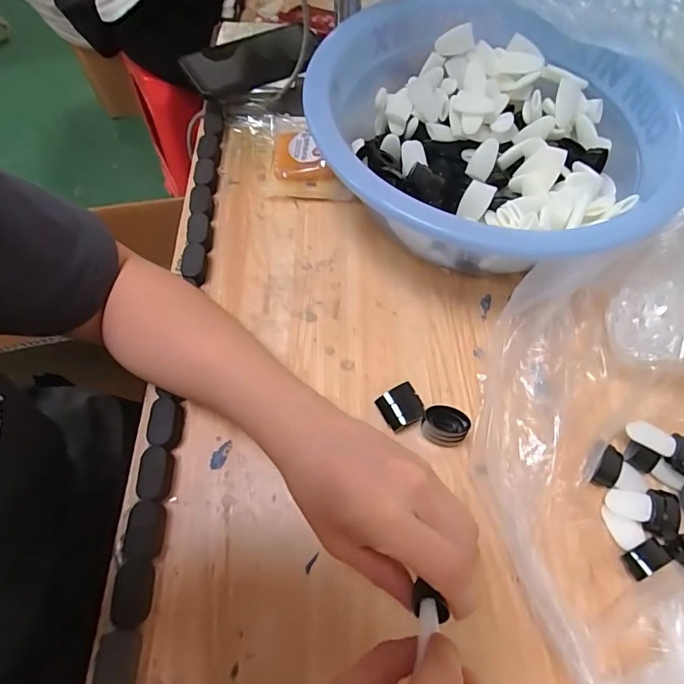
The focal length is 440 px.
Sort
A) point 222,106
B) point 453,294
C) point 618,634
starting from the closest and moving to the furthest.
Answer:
point 618,634
point 453,294
point 222,106

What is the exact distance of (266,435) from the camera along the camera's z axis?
9.84 inches

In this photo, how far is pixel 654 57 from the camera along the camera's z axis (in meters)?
0.401

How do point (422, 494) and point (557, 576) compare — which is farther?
point (557, 576)

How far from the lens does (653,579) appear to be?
0.925 feet

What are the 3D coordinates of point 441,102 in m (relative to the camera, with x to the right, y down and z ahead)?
(0.112, -0.265, 0.471)

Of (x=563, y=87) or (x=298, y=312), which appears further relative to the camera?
(x=563, y=87)

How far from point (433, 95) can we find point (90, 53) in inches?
51.69

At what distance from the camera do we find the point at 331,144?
343 mm

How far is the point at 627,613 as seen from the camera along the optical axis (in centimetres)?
27.3

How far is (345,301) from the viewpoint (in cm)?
41.2

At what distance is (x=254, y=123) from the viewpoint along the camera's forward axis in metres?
0.514

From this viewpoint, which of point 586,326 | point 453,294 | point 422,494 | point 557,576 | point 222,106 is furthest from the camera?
point 222,106

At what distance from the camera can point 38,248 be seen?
281mm

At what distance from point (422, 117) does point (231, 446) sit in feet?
1.279

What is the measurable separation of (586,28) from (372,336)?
0.395 metres

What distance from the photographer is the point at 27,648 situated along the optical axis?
1.026ft

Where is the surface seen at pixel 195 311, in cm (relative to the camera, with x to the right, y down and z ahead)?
(-10.2, -2.2, 31.7)

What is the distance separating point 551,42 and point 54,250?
0.521 meters

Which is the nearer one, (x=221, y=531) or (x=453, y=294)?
(x=221, y=531)

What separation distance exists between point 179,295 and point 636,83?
0.483 metres

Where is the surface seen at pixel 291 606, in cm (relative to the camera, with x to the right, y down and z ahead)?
(-3.3, 17.8, 29.8)

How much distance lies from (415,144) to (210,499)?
388mm
